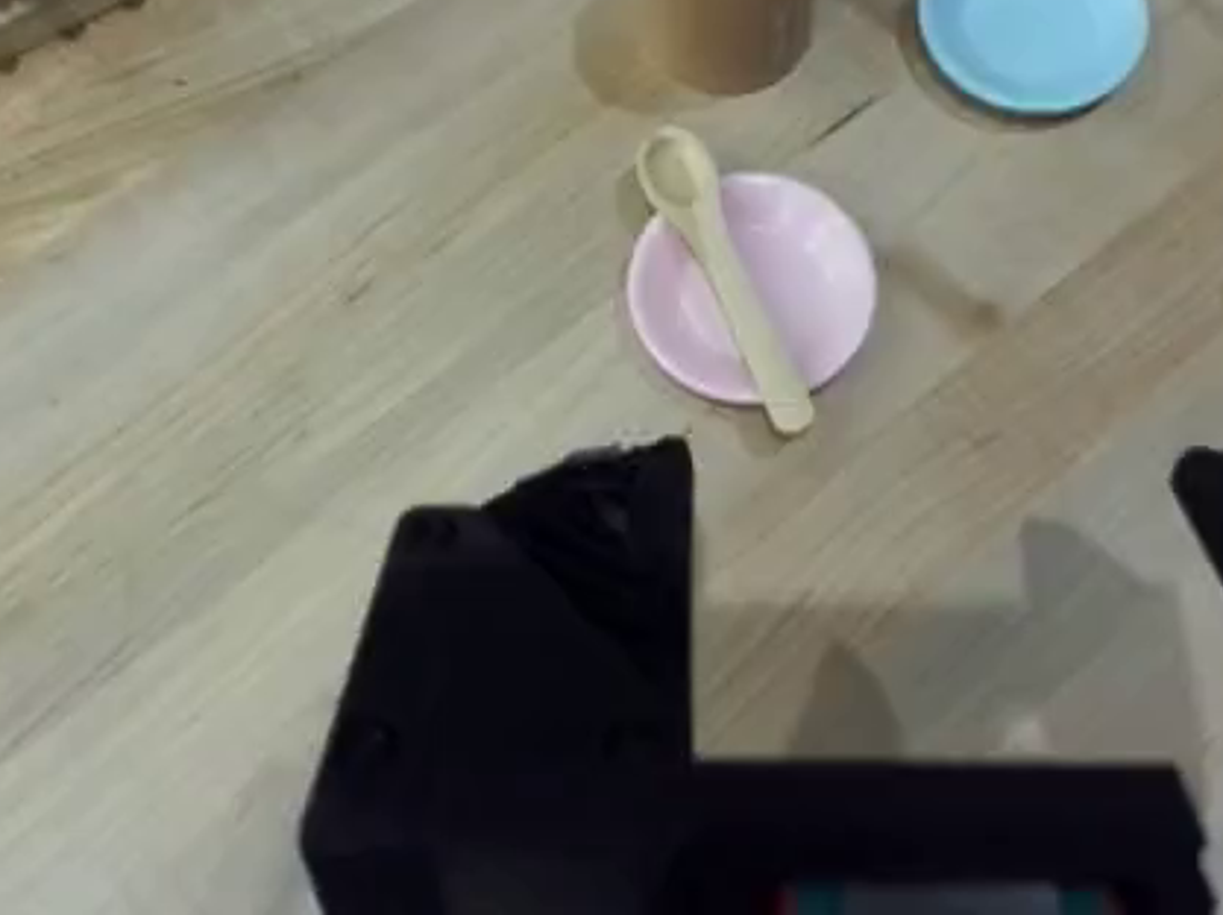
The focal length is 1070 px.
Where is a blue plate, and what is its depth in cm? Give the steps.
Position in the image: (1033, 1)
Edge pixels: (919, 16), (1148, 16)
Apparent span = 1148 - 919 = 229 px
Real span ≈ 7.9 cm
Distance = focal length × real span / apparent span = 1070 × 7.9 / 229 = 36.9 cm
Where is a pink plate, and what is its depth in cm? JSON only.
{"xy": [799, 239], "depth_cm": 35.0}
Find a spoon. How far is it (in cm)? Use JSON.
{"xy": [676, 153], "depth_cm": 34.9}
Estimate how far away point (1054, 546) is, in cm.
32.4
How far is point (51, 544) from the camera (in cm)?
33.0
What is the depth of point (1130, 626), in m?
0.317
